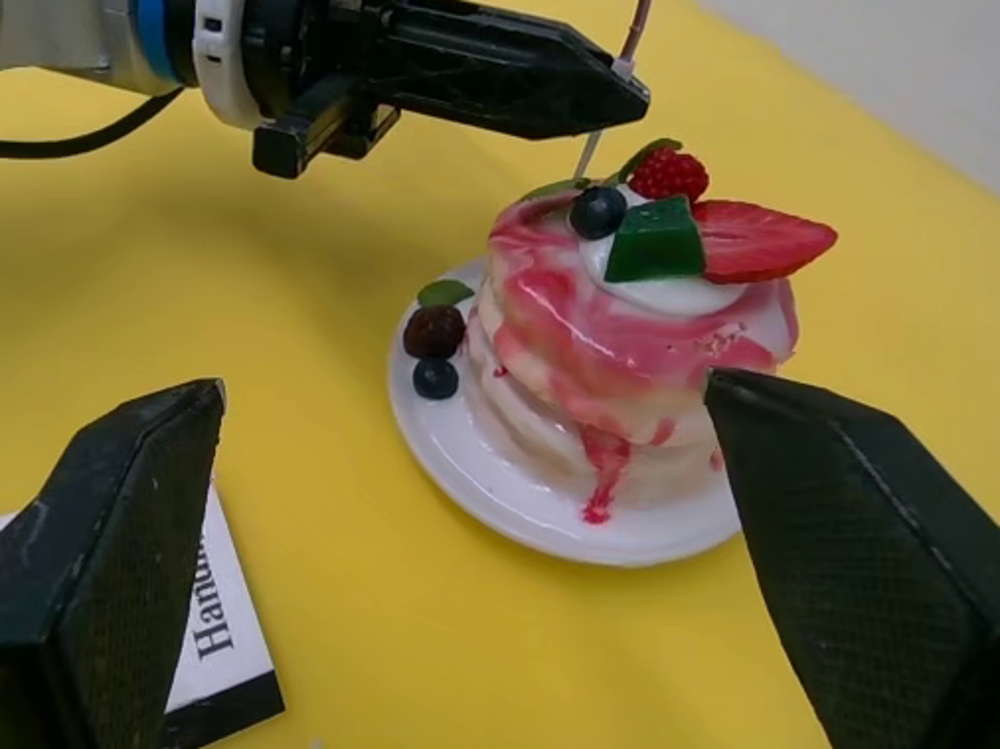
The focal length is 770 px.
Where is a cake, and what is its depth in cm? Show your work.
Position in the image: (627, 285)
Endpoints: (527, 471), (698, 161)
Size in the image = sqrt((698 - 527)^2 + (471 - 161)^2) = 354 px
True size: about 9.6 cm
Depth = focal length * true size / size in the image = 770 * 9.6 / 354 = 20.9 cm
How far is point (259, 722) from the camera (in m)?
0.183
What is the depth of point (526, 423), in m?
0.214
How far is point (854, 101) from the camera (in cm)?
41.1
